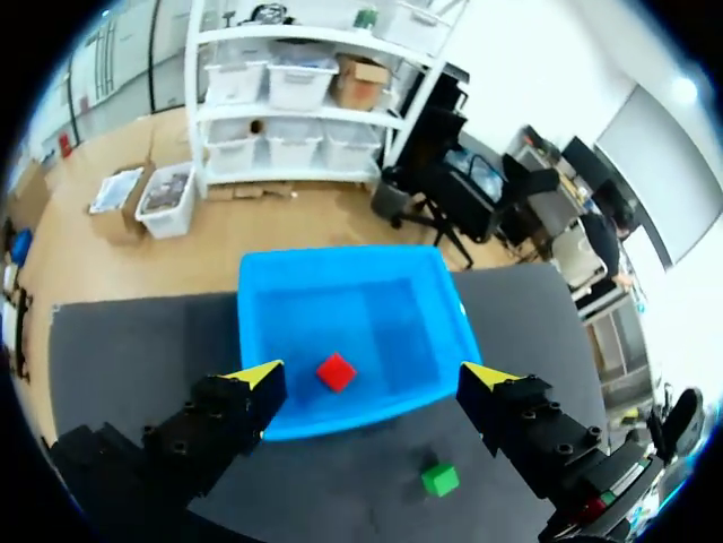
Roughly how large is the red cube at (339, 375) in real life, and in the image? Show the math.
Actual size ≈ 3.1 cm
Edges: (325, 361), (348, 384)
Apparent size = √((348 − 325)² + (384 − 361)²) = 33 px
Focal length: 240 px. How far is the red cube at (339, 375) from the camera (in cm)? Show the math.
Distance = focal length × actual size ÷ apparent size = 240 × 3.1 ÷ 33 = 22.5 cm
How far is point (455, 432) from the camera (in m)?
0.248
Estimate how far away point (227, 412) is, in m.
0.058
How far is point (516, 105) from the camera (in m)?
1.416
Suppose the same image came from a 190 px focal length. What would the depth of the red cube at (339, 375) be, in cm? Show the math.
Distance = focal length × actual size ÷ apparent size = 190 × 3.1 ÷ 33 = 17.8 cm
